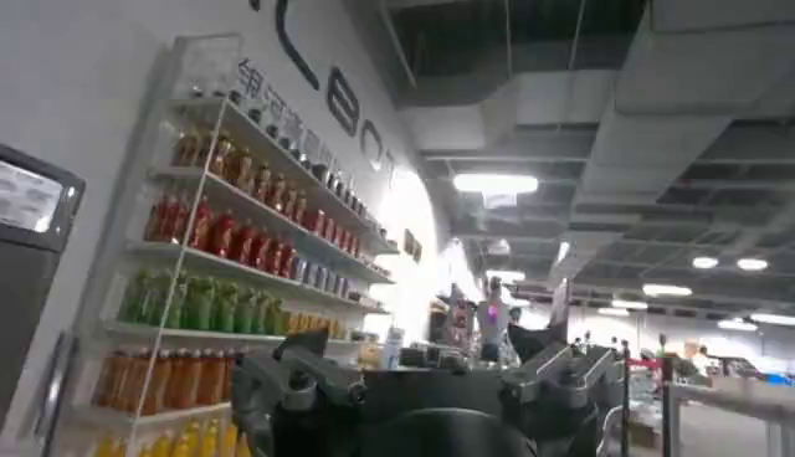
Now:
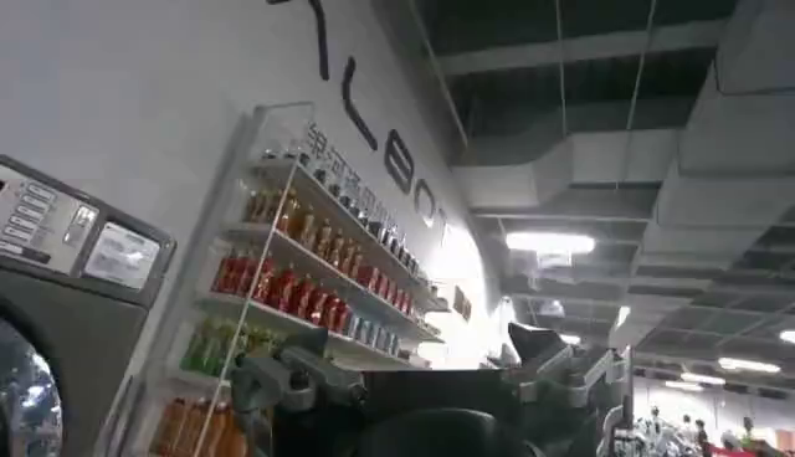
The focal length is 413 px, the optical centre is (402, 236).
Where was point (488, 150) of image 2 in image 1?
[435, 90]
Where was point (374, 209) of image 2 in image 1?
[318, 151]
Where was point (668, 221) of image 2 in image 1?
[605, 161]
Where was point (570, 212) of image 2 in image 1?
[515, 153]
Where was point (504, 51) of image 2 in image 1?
out of view
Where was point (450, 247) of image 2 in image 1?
[398, 190]
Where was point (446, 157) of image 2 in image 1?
[393, 97]
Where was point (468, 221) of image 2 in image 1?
[417, 163]
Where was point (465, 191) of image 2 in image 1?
[413, 133]
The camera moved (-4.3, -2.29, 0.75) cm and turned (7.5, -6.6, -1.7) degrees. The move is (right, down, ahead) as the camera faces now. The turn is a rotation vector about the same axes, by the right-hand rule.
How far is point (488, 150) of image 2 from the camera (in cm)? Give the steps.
Match in image 1: (435, 90)
Lens distortion: small
Corrected for the turn = (435, 90) rotated by (-7.5, 6.6, 1.7) degrees = (485, 148)
Parallax in x = 485 - 488 = -3 px, too small to triangulate
Estimated depth ≈ 480.6 cm
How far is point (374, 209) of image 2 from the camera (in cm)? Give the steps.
Match in image 1: (318, 151)
Lens distortion: small
Corrected for the turn = (318, 151) rotated by (-7.5, 6.6, 1.7) degrees = (369, 205)
Parallax in x = 369 - 374 = -5 px, too small to triangulate
Estimated depth ≈ 319.5 cm
